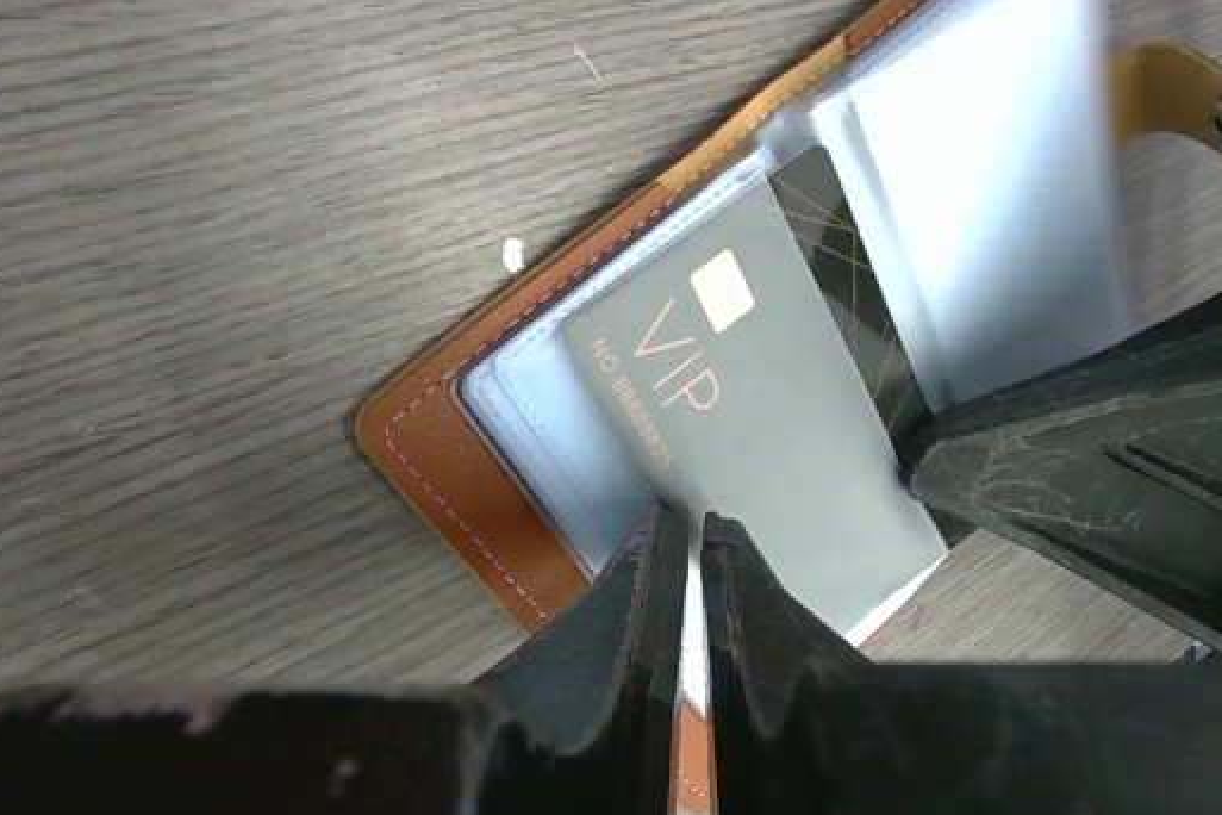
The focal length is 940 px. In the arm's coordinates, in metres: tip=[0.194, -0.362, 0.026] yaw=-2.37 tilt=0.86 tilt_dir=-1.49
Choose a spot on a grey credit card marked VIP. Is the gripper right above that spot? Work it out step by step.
Grey credit card marked VIP: pixel (744, 406)
Where the gripper would land: (644, 514)
Offset right in the image ≈ 0.014 m
Offset up in the image ≈ 0.019 m
Image right, in the arm's axes = (cos(yaw), sin(yaw)) = (cos(-2.37), sin(-2.37)) = (-0.717, -0.697)
Image up, in the arm's axes = (-sin(yaw), cos(yaw)) = (0.697, -0.717)
Move = offset right × image right + offset up × image up = 0.014 × (-0.717, -0.697) + 0.019 × (0.697, -0.717) = (0.003, -0.023) m
Target = tip + move = (0.194, -0.362) + (0.003, -0.023) = (0.197, -0.385) m
Length of the move = √(0.003² + (-0.023)²) = 0.023 m
Lined up (within 0.02 m)? 0.023 ≥ 0.02, so no
